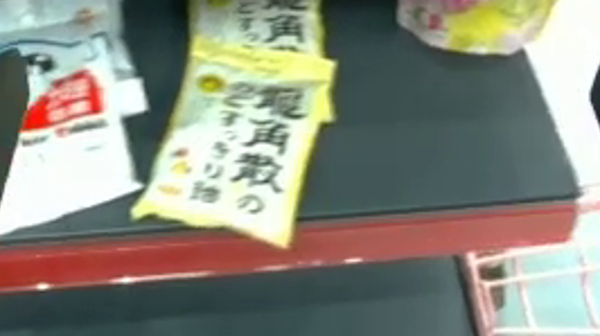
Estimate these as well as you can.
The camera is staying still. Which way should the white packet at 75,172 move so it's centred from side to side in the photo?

Right

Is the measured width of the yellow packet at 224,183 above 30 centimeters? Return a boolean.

False

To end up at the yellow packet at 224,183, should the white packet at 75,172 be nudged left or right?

Right

